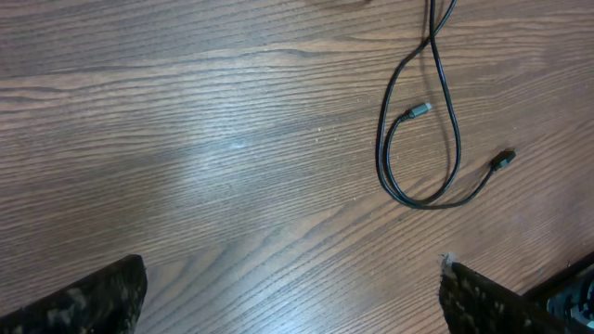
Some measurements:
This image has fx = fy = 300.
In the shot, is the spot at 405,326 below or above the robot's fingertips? below
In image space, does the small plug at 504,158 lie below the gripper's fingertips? no
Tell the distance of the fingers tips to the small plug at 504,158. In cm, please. 39.0 cm
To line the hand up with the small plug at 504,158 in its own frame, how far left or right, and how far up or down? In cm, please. 26.2 cm right; 8.4 cm down
